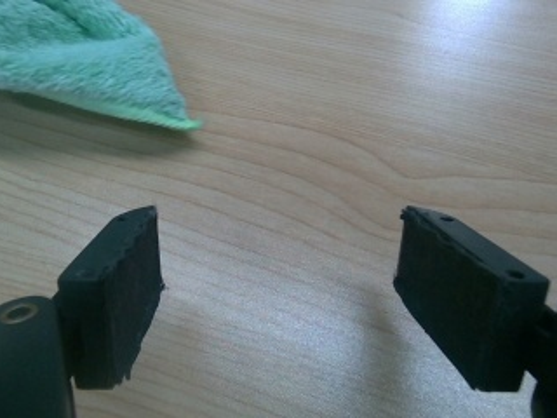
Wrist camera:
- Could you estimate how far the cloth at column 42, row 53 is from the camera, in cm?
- I'd estimate 14.7 centimeters.
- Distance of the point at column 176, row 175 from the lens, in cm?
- Approximately 14.6 centimeters.
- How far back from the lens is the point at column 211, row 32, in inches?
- I'd estimate 7.9 inches.
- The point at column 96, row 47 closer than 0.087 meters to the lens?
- No
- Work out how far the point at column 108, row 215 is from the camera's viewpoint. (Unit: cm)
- Maybe 13.6 centimeters.
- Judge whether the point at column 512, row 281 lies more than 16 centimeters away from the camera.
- No
